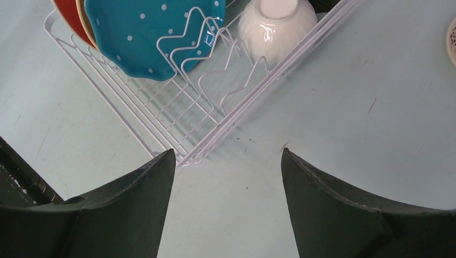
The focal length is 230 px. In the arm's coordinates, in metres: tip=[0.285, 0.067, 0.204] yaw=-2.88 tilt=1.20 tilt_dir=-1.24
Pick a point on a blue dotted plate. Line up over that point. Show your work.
Blue dotted plate: at (130, 22)
Where the gripper would land: (251, 180)
Offset right in the image ≈ -0.139 m
Offset up in the image ≈ 0.189 m
Image right, in the arm's axes = (cos(yaw), sin(yaw)) = (cos(-2.88), sin(-2.88)) = (-0.966, -0.259)
Image up, in the arm's axes = (-sin(yaw), cos(yaw)) = (0.259, -0.966)
Move = offset right × image right + offset up × image up = -0.139 × (-0.966, -0.259) + 0.189 × (0.259, -0.966) = (0.183, -0.147) m
New position = tip + move = (0.285, 0.067) + (0.183, -0.147) = (0.468, -0.080) m
Distance to move = √(0.183² + (-0.147)²) = 0.235 m
Already lined up (within 0.02 m)? 0.235 ≥ 0.02, so no
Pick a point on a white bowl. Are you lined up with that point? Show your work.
White bowl: at (277, 21)
Where the gripper would land: (251, 180)
Offset right in the image ≈ 0.046 m
Offset up in the image ≈ 0.188 m
Image right, in the arm's axes = (cos(yaw), sin(yaw)) = (cos(-2.88), sin(-2.88)) = (-0.966, -0.259)
Image up, in the arm's axes = (-sin(yaw), cos(yaw)) = (0.259, -0.966)
Move = offset right × image right + offset up × image up = 0.046 × (-0.966, -0.259) + 0.188 × (0.259, -0.966) = (0.004, -0.194) m
New position = tip + move = (0.285, 0.067) + (0.004, -0.194) = (0.289, -0.127) m
Distance to move = √(0.004² + (-0.194)²) = 0.194 m
Lined up (within 0.02 m)? 0.194 ≥ 0.02, so no
